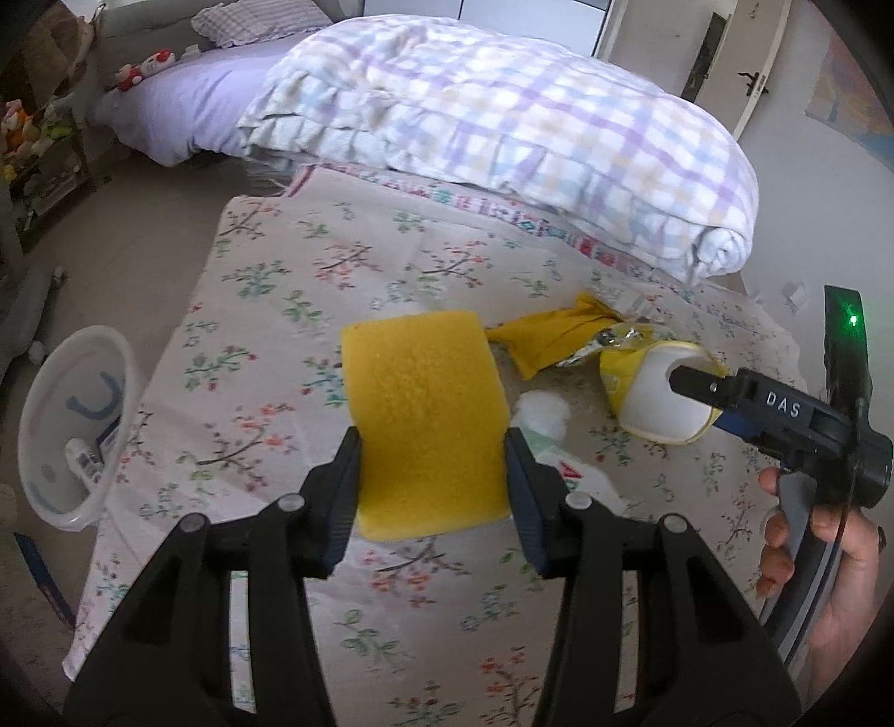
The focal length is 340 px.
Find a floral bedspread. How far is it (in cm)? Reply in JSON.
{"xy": [429, 629], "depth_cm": 13.9}
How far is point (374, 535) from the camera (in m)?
0.11
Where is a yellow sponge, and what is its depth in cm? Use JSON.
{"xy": [426, 400], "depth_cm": 12.0}
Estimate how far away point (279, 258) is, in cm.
25.9
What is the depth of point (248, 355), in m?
0.21
